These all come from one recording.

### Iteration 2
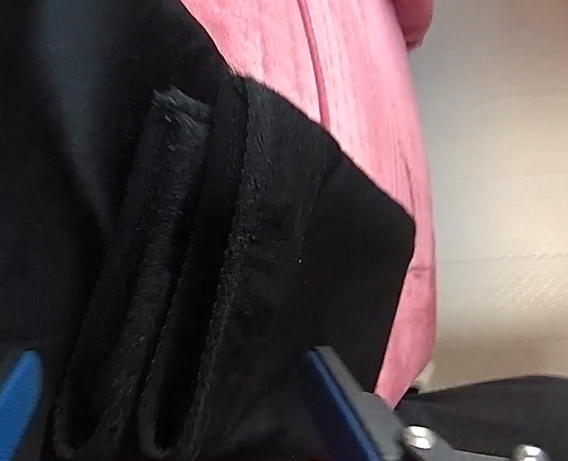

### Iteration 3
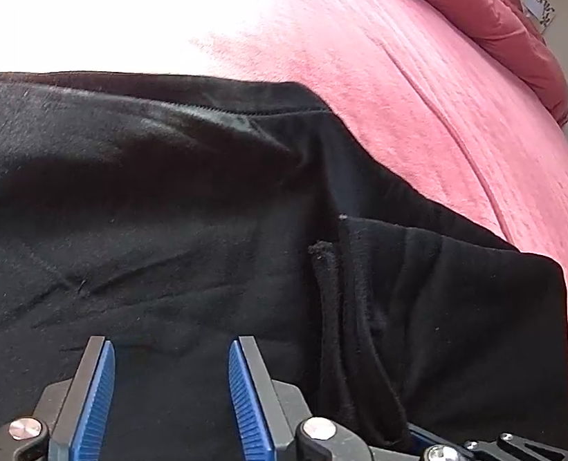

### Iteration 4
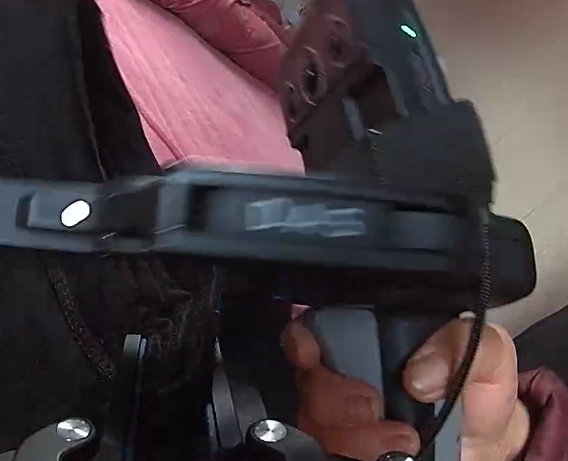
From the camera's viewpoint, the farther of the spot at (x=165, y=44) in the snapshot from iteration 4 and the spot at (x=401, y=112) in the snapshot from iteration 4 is the spot at (x=165, y=44) in the snapshot from iteration 4.
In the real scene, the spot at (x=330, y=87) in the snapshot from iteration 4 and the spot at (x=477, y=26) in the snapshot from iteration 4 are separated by 2483 millimeters, point to point.
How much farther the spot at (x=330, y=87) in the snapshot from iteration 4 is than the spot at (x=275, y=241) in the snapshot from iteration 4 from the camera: 50 millimeters.
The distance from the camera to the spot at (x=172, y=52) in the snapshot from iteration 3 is 300 millimeters.
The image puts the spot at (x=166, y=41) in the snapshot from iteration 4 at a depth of 889 millimeters.
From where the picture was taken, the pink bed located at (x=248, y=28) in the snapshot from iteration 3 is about 379 millimeters away.
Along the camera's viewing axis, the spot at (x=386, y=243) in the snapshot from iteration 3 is 241 millimeters out.
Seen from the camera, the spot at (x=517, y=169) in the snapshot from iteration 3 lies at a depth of 600 millimeters.
